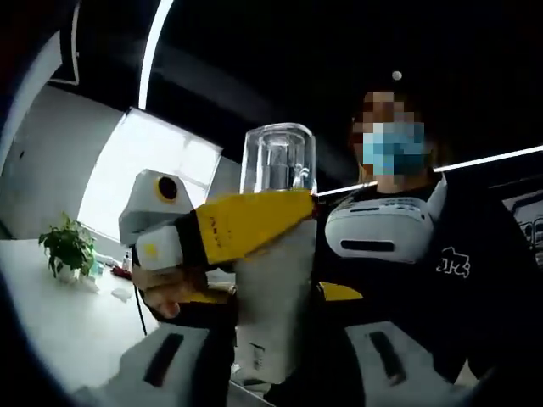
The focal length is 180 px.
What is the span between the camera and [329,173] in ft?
10.375

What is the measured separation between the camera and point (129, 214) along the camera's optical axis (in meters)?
0.103

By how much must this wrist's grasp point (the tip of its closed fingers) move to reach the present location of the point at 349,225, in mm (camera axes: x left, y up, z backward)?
(-103, 20, -103)

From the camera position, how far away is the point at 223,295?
9.0cm

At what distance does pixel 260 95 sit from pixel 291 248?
2.105 meters

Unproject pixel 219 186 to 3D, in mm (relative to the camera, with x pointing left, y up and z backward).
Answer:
(823, 246, -2556)

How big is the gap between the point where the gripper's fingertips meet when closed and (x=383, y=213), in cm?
15.4

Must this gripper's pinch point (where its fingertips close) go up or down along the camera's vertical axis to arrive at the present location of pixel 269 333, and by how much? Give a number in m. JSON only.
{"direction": "down", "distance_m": 0.025}

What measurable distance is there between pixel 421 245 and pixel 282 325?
182mm

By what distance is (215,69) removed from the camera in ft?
4.685

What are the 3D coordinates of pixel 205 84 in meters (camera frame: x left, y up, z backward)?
(0.808, 1.392, -1.637)

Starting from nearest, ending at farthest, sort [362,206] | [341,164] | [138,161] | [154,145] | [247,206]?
[247,206]
[362,206]
[138,161]
[154,145]
[341,164]

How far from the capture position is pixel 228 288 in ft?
0.314

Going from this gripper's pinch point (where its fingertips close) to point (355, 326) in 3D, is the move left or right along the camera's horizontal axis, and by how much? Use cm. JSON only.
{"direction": "right", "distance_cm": 3.6}

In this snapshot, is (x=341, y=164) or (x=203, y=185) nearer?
(x=203, y=185)

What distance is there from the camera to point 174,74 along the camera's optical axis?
1442 mm

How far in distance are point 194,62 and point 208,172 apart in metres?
1.599

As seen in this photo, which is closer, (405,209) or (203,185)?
(405,209)

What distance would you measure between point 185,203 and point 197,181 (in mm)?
2485

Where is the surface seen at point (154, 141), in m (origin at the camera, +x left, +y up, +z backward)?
(1.700, 0.883, -2.006)

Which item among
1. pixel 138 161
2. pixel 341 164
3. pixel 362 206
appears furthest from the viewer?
pixel 341 164

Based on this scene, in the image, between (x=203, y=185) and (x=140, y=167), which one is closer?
(x=140, y=167)

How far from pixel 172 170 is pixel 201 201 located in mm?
619

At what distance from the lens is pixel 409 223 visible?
16.5 cm

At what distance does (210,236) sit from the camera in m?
0.069

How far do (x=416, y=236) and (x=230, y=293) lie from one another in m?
0.203

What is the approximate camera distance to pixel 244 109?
2.023 m
